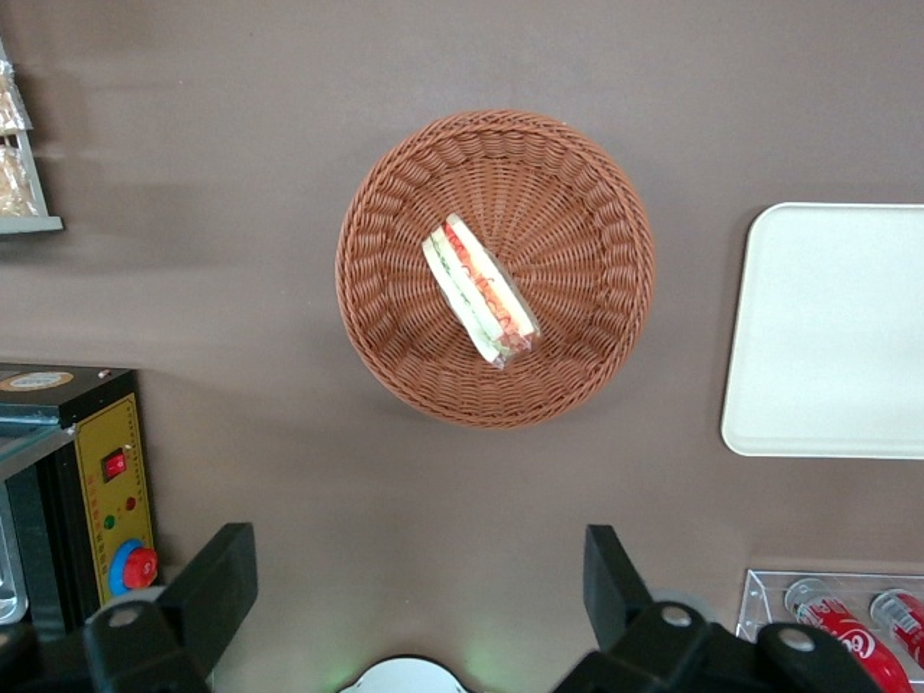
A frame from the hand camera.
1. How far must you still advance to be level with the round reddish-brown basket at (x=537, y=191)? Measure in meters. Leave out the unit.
0.395
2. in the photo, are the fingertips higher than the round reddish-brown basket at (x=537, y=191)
no
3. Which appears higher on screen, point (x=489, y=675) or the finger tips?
the finger tips
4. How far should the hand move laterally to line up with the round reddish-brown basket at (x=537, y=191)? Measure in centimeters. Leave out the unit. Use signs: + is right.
8.2
